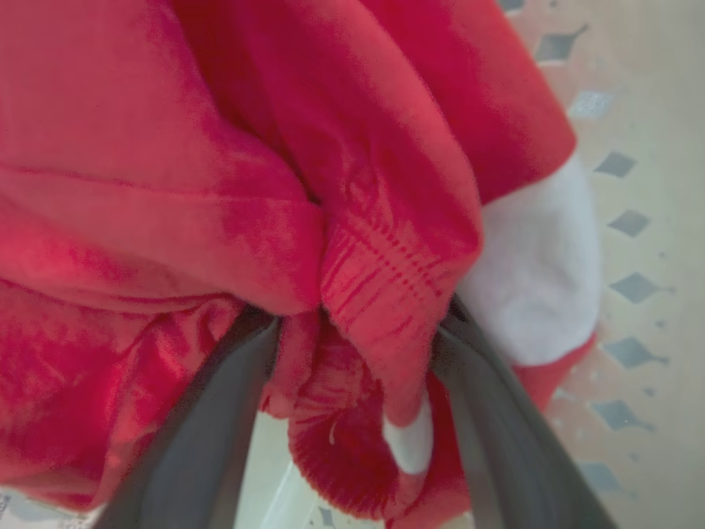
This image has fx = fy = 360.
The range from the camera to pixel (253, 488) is 14.7 centimetres.
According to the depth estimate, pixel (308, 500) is 14.7 centimetres from the camera.
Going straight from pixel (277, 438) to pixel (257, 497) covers 2.5 centimetres.
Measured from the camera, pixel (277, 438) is 15.0 centimetres away.
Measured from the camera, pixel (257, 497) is 14.7 centimetres away.
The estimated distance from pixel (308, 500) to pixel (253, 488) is 2.3 centimetres.
